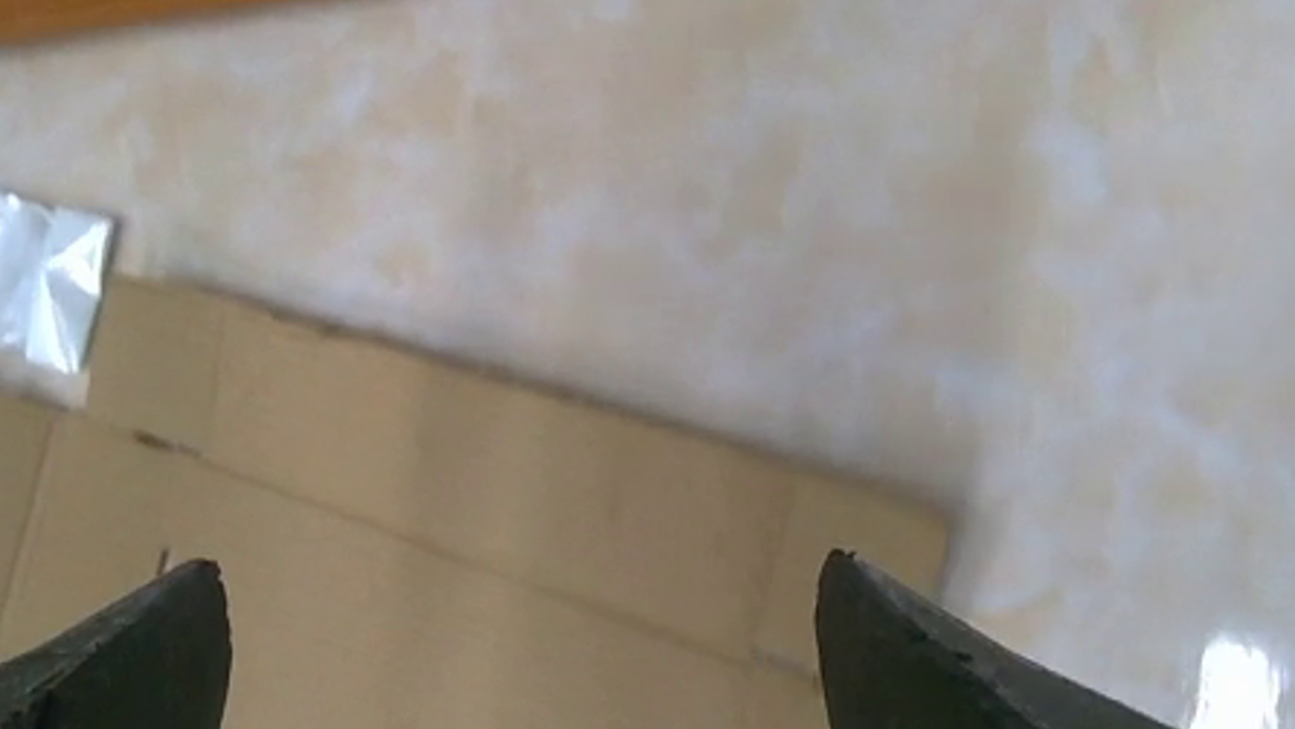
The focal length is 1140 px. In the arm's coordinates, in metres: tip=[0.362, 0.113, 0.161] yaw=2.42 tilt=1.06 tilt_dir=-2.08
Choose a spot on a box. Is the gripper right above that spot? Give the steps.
Box: pixel (527, 608)
Spot straight below the gripper: (738, 595)
Offset right in the image ≈ -0.057 m
Offset up in the image ≈ -0.003 m
Image right, in the arm's axes = (cos(yaw), sin(yaw)) = (cos(2.42), sin(2.42)) = (-0.751, 0.661)
Image up, in the arm's axes = (-sin(yaw), cos(yaw)) = (-0.661, -0.751)
Move = offset right * image right + offset up * image up = -0.057 * (-0.751, 0.661) + (-0.003) * (-0.661, -0.751) = (0.045, -0.035) m
New position = tip + move = (0.362, 0.113) + (0.045, -0.035) = (0.407, 0.078) m
Distance to move = sqrt(0.045^2 + (-0.035)^2) = 0.057 m
Lined up (within 0.02 m)? 0.057 >= 0.02, so no
